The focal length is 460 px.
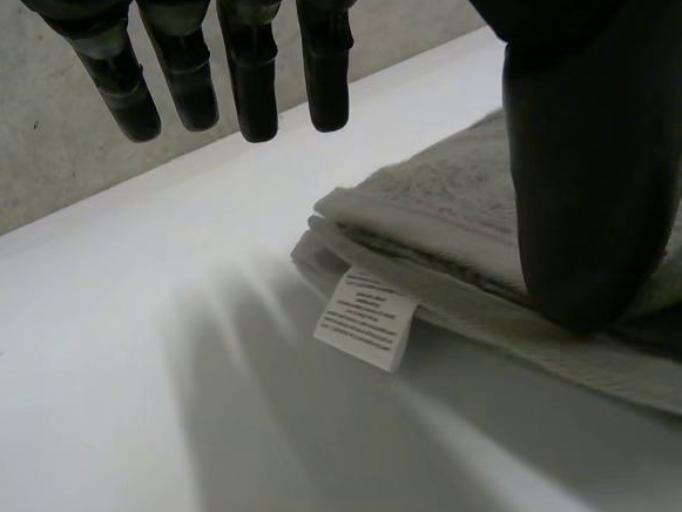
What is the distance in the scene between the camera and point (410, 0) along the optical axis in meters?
0.71

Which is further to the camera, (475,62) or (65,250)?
(475,62)

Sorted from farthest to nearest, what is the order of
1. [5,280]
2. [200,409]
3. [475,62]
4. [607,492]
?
1. [475,62]
2. [5,280]
3. [200,409]
4. [607,492]

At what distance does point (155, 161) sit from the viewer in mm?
614

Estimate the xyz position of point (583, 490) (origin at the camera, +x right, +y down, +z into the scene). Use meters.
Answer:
(0.085, 0.082, 0.160)

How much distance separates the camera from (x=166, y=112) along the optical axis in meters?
0.60

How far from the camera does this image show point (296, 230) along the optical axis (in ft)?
1.16

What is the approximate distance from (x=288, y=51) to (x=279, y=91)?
5.5 centimetres

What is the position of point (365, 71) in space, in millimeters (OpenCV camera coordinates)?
(38, -284, 708)

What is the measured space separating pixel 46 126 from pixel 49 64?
0.235 ft

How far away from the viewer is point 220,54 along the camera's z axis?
1.993ft

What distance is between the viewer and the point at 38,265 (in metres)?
0.44

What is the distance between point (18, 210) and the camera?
56.1 centimetres

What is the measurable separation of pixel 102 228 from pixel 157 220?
7.2 cm

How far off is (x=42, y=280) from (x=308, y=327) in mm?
288

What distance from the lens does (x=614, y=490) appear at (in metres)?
0.16

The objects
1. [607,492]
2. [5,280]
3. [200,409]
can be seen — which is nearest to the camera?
[607,492]

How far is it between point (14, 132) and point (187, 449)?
0.50 m

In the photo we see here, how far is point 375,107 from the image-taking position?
551 millimetres

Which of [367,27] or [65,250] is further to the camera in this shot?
[367,27]

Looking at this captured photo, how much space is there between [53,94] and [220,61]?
0.674ft

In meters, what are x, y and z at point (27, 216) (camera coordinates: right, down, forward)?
(-0.391, -0.049, 0.566)
